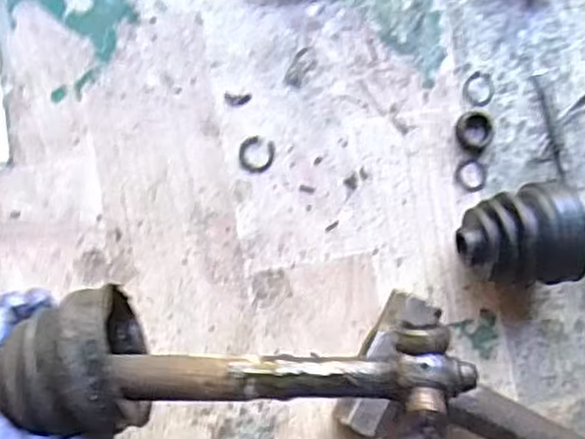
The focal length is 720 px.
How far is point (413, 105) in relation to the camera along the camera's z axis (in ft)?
1.94

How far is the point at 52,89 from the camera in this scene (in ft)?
1.74

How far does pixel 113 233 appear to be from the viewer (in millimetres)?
531

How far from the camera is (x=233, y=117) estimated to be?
0.56 meters

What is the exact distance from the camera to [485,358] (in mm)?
585

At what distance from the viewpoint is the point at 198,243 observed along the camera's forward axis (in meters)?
0.54

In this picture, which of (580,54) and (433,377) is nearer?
(433,377)

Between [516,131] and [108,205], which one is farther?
[516,131]

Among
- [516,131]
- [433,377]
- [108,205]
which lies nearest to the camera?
[433,377]

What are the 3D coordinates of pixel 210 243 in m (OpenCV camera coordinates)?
(-0.063, 0.018, 0.546)

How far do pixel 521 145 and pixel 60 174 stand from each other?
375 millimetres

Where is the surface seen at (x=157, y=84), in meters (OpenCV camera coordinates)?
(-0.104, -0.104, 0.547)

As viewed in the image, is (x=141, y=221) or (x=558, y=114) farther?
(x=558, y=114)

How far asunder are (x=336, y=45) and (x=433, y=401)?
0.32m

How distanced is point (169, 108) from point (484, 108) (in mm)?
261

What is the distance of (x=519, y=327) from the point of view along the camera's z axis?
596mm

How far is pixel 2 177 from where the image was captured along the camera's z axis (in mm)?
518

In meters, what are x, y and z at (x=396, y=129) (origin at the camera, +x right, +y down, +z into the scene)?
(0.084, -0.073, 0.584)

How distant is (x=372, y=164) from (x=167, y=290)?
0.19m

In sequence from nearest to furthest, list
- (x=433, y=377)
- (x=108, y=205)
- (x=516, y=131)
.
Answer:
(x=433, y=377)
(x=108, y=205)
(x=516, y=131)

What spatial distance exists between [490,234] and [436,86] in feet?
0.46

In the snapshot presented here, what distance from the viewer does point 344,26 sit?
0.58m

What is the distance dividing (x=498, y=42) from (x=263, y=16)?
20.2 cm
